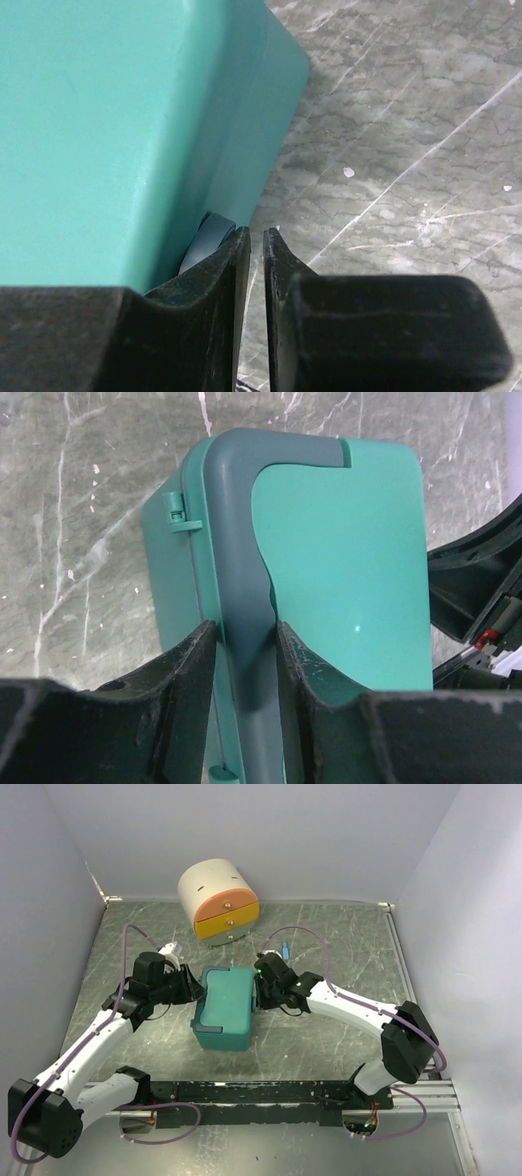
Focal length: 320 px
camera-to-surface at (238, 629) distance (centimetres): 14.1
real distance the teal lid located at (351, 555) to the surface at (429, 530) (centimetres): 37.2
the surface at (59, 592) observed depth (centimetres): 23.4
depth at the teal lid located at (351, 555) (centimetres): 17.2
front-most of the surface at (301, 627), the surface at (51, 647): surface at (301, 627)
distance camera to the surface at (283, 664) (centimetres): 11.3
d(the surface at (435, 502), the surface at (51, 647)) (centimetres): 51.3
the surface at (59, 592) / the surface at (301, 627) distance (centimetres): 18.6
